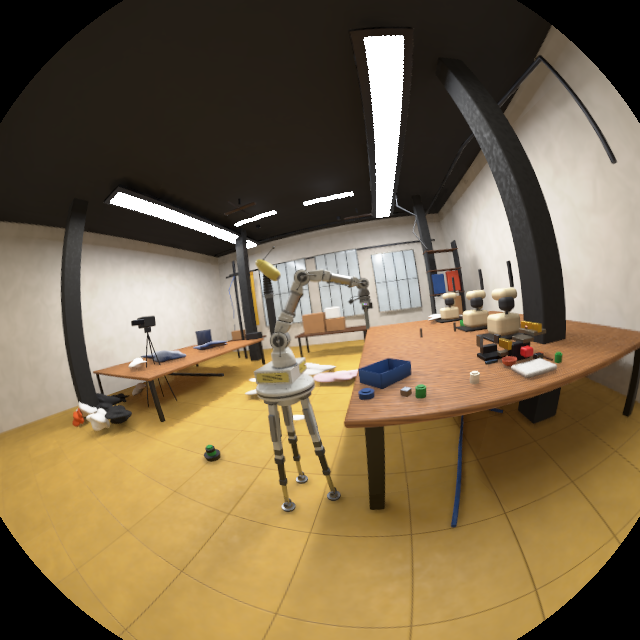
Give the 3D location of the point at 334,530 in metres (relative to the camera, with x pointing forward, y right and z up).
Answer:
(0.943, 0.087, -1.267)

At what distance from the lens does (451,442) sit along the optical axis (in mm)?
1561

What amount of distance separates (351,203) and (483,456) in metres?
6.456

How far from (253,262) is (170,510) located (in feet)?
28.572

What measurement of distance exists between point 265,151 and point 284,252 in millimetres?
5260

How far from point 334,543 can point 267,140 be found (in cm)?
476.1

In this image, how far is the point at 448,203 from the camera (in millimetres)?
5666

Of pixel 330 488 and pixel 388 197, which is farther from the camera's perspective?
pixel 388 197

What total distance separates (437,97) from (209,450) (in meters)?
5.315

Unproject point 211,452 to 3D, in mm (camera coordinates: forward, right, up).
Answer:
(1768, -1057, -1291)

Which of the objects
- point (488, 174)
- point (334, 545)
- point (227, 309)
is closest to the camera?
point (334, 545)

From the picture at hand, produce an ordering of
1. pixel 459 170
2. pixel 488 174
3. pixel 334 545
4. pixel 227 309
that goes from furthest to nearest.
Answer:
pixel 227 309 > pixel 459 170 > pixel 488 174 > pixel 334 545

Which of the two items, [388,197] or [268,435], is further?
[388,197]

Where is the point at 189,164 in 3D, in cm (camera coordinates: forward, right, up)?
(286.3, -230.4, 274.6)

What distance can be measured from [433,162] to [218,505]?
6359 millimetres

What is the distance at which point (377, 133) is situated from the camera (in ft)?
8.415

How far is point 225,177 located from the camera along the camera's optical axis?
11.893ft

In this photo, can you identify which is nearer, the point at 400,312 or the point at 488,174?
the point at 488,174

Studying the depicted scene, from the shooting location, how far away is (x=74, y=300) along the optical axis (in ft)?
7.510

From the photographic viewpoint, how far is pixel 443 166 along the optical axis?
12.493ft

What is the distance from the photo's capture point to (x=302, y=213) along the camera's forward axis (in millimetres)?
6232

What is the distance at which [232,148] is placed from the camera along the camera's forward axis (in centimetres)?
281.9

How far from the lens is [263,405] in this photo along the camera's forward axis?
315.5cm
